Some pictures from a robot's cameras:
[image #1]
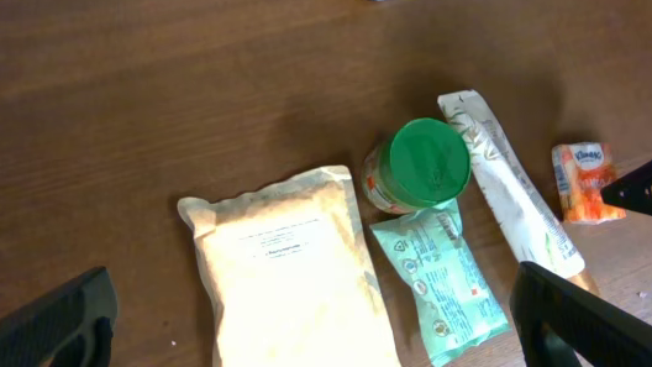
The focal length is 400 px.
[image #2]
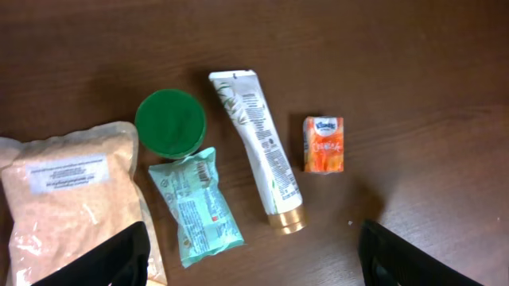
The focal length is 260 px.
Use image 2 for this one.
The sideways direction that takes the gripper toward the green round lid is left.
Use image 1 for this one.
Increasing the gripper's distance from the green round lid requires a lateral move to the left.
